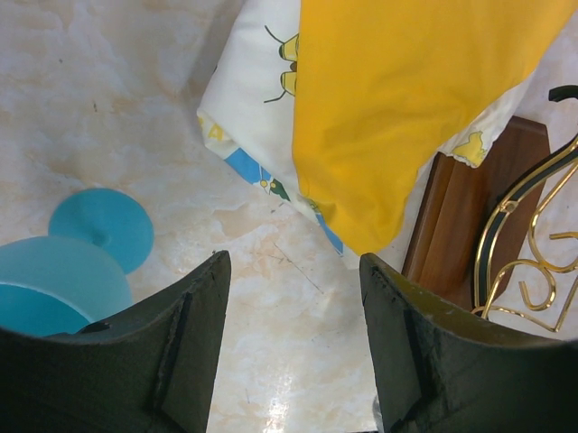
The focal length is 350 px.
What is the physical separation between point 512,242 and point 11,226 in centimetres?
46.0

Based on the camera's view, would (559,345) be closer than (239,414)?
Yes

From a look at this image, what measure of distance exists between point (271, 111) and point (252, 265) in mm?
138

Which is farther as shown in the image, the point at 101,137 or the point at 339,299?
the point at 339,299

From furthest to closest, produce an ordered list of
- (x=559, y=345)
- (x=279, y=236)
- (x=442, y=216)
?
(x=442, y=216), (x=279, y=236), (x=559, y=345)

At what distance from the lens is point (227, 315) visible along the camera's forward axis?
0.324 meters

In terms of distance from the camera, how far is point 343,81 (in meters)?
0.253

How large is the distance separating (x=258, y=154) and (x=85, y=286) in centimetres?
14.6

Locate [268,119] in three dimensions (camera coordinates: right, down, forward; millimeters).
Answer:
(-18, -69, 248)

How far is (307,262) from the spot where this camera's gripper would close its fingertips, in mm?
183

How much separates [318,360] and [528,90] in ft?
1.126

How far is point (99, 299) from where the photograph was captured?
140 mm

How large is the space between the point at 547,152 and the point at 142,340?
1.382ft

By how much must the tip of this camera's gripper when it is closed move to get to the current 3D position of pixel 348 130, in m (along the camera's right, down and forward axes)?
(0.040, -0.084, 0.113)

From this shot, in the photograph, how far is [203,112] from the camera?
0.785ft

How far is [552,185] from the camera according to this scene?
386 millimetres

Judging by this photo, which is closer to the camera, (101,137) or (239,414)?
(101,137)

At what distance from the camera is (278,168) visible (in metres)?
0.256

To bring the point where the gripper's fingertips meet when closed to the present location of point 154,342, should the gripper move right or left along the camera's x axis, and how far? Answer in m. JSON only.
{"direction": "left", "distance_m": 0.030}

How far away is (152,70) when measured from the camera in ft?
0.827

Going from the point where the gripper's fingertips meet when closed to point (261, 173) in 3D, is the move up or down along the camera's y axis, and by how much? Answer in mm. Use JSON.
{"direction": "up", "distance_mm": 53}

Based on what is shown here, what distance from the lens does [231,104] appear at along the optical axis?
238 millimetres

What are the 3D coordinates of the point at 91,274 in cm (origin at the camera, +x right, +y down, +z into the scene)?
(-8.6, 2.4, 14.9)

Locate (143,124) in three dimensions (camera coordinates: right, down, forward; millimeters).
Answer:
(-112, -69, 261)

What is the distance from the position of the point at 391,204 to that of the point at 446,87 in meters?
0.096

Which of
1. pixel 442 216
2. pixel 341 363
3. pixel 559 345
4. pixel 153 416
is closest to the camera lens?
pixel 559 345

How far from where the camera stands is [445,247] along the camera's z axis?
35.0 centimetres
